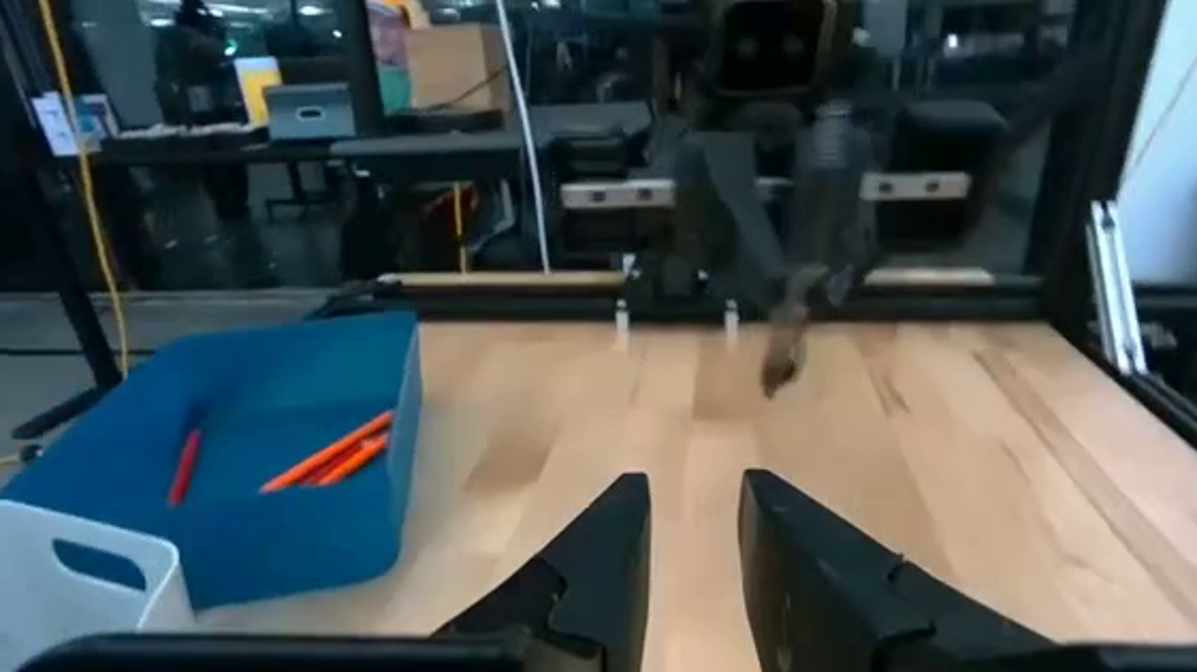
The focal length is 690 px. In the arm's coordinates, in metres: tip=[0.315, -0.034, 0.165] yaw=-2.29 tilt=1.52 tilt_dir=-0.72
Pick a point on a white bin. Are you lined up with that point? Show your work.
White bin: pixel (22, 604)
Spot straight below the gripper: below the image
Gap right in the image ≈ -0.288 m
Gap up in the image ≈ 0.151 m
Image right, in the arm's axes = (cos(yaw), sin(yaw)) = (cos(-2.29), sin(-2.29)) = (-0.659, -0.752)
Image up, in the arm's axes = (-sin(yaw), cos(yaw)) = (0.752, -0.659)
Move = gap right × image right + gap up × image up = -0.288 × (-0.659, -0.752) + 0.151 × (0.752, -0.659) = (0.303, 0.117) m
Target = tip + move = (0.315, -0.034) + (0.303, 0.117) = (0.618, 0.083) m
Distance to move = √(0.303² + 0.117²) = 0.325 m
Lined up (within 0.02 m)? 0.325 ≥ 0.02, so no
